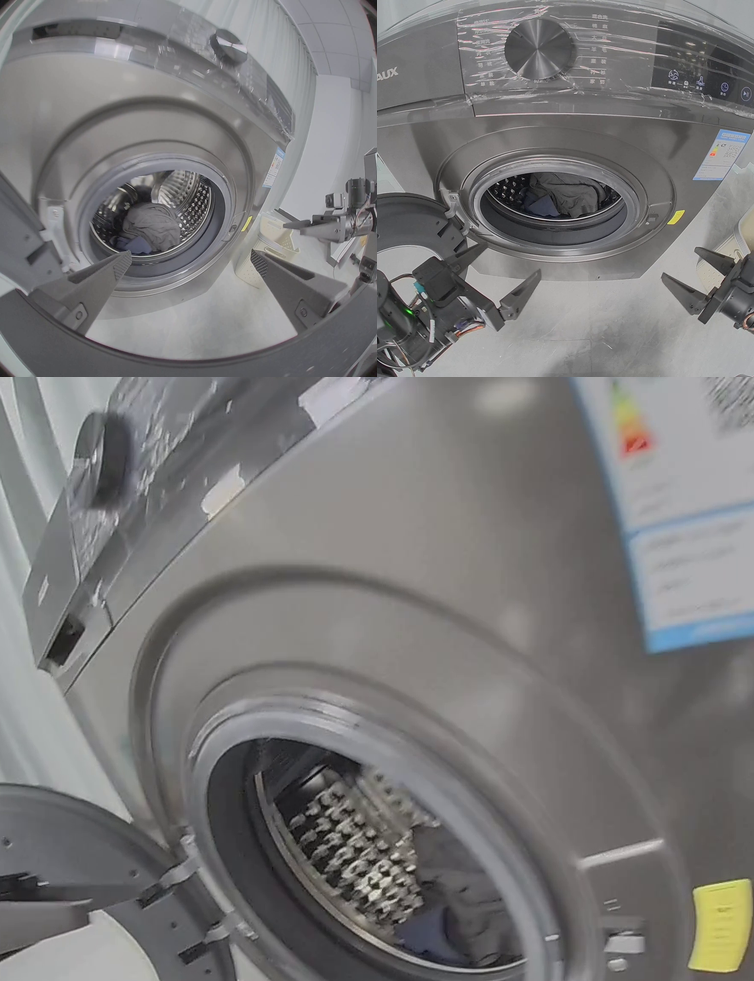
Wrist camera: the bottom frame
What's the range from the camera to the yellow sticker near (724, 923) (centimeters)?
Somewhere near 13.1 cm.
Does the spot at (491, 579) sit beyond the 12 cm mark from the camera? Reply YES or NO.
YES
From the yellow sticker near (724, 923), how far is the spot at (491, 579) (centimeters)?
They're about 16.7 cm apart.
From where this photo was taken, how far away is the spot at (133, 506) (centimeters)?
Estimated at 23.1 cm.
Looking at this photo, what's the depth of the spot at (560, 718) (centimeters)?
I'd say 15.7 cm.
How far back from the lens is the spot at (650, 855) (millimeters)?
The depth is 149 mm.
